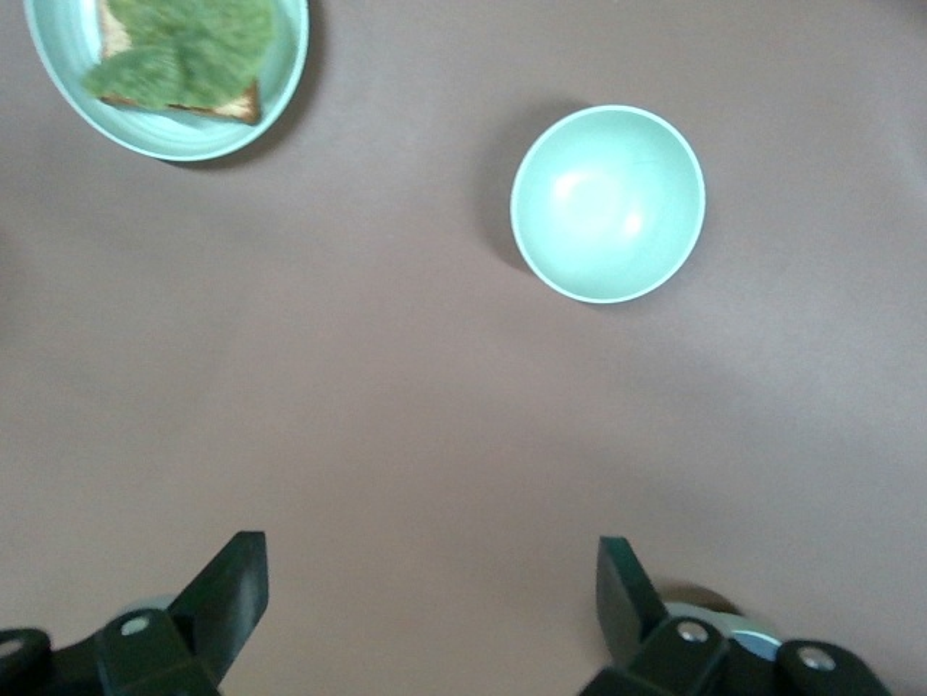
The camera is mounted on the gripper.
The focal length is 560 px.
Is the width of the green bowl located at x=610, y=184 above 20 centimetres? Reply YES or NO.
NO

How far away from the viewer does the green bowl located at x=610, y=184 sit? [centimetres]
43.4 centimetres

